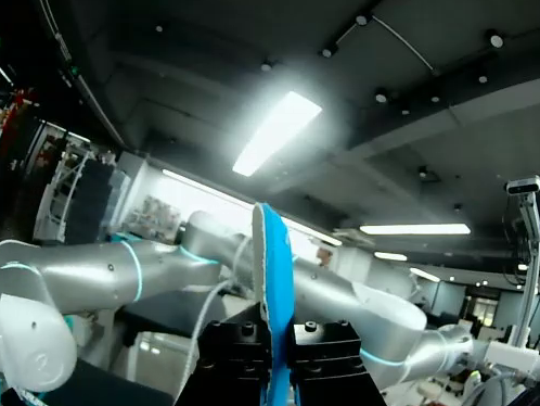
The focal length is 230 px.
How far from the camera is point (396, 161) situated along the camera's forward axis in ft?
9.718

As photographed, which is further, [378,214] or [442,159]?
[378,214]

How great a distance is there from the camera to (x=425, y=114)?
5.083ft

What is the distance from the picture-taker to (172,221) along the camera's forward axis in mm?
5133

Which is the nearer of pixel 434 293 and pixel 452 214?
pixel 452 214

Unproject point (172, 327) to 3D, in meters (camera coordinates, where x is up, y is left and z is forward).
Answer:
(-0.705, 0.571, 1.100)

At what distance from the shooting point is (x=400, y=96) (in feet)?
6.155

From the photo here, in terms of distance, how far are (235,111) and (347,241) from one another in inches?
164.72

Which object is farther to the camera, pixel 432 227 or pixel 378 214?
pixel 378 214

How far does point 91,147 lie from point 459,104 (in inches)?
263.86

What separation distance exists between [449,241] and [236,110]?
5.297m

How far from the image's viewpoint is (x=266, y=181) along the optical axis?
16.382 feet

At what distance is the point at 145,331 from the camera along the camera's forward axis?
3.313 feet

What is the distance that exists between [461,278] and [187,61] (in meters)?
7.938

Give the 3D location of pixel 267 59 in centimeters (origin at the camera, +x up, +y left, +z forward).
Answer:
(158.5, 4.3, 216.8)

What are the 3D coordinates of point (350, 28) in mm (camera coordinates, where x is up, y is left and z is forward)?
(1502, -659, 1444)

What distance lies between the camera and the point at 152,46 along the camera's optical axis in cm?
222.9

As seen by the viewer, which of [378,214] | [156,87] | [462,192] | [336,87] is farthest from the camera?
[378,214]

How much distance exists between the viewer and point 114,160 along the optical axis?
4.754 metres

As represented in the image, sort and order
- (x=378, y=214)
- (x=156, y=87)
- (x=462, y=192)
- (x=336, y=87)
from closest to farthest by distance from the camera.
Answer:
1. (x=336, y=87)
2. (x=462, y=192)
3. (x=156, y=87)
4. (x=378, y=214)

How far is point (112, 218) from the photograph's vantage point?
1729mm

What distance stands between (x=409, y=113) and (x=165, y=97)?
3653 mm

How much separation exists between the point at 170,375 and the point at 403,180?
12.370 feet
